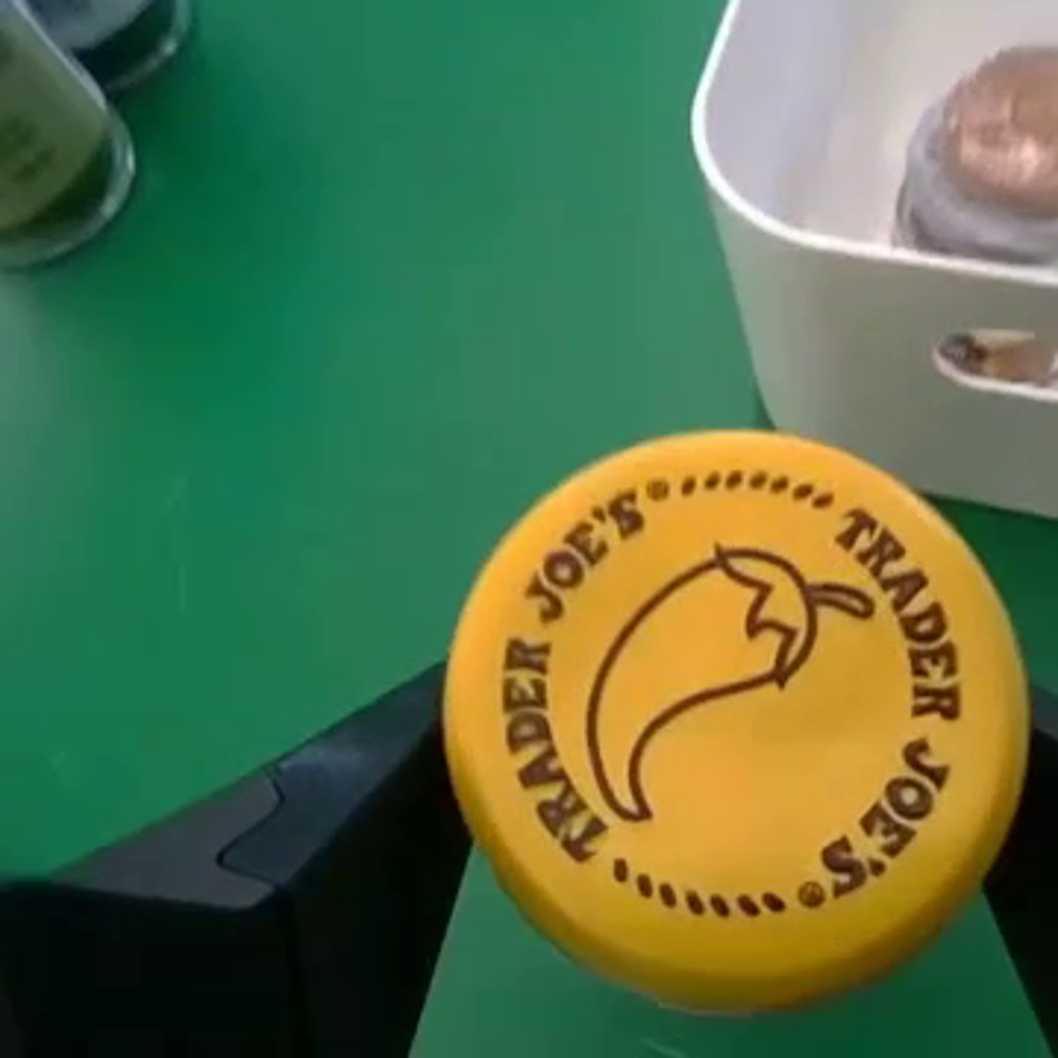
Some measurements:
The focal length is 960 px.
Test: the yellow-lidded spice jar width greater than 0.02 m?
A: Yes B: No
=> A
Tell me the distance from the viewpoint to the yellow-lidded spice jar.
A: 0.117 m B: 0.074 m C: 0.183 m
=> B
